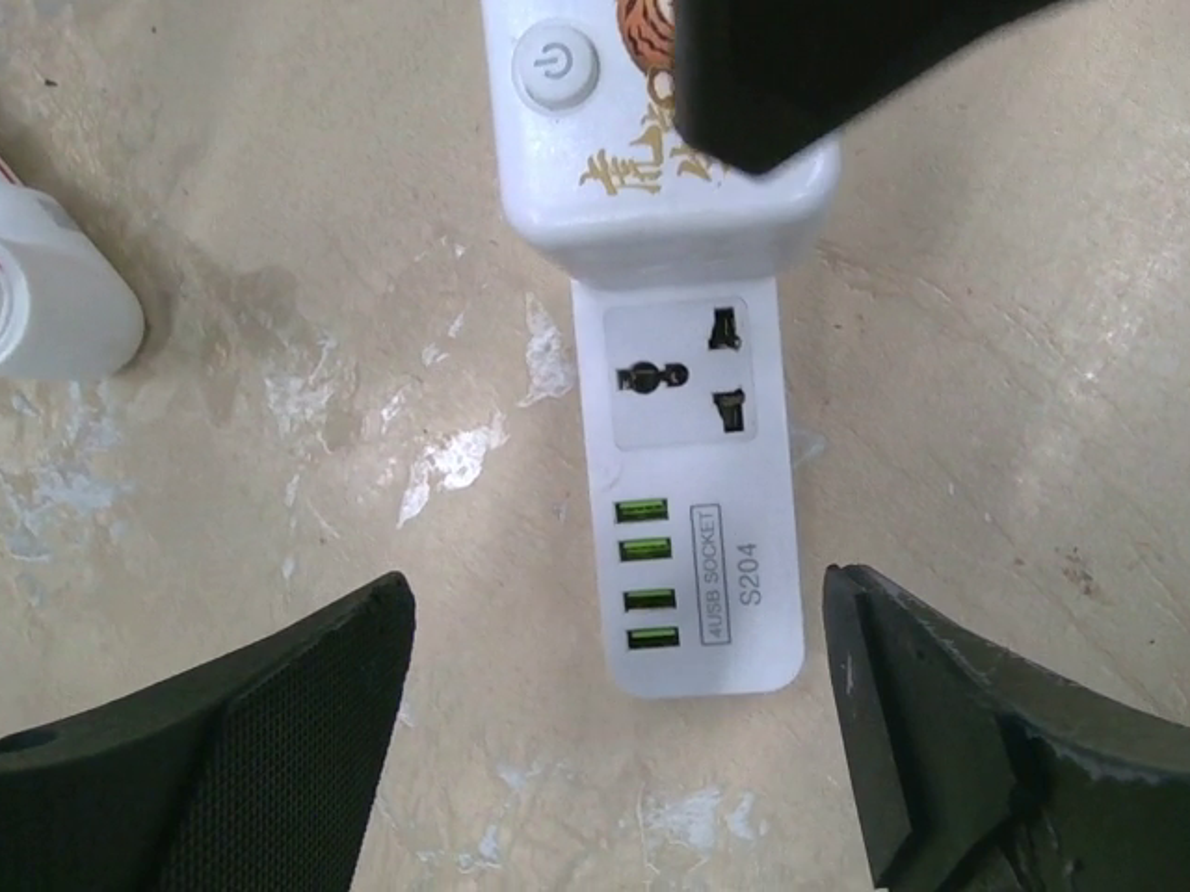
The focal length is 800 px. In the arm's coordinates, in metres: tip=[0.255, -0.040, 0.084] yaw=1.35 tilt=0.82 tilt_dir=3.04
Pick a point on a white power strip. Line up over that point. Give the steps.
White power strip: pixel (674, 236)
Where the gripper would land: (659, 549)
Error right in the image ≈ 0.010 m
Error up in the image ≈ 0.061 m
Image right, in the arm's axes = (cos(yaw), sin(yaw)) = (cos(1.35), sin(1.35)) = (0.219, 0.976)
Image up, in the arm's axes = (-sin(yaw), cos(yaw)) = (-0.976, 0.219)
Move = error right · image right + error up · image up = 0.010 · (0.219, 0.976) + 0.061 · (-0.976, 0.219) = (-0.057, 0.023) m
Target = tip + move = (0.255, -0.040) + (-0.057, 0.023) = (0.198, -0.017) m
Distance to move = √((-0.057)² + 0.023²) = 0.061 m
Lined up to begin with (within 0.02 m)? 0.061 ≥ 0.02, so no
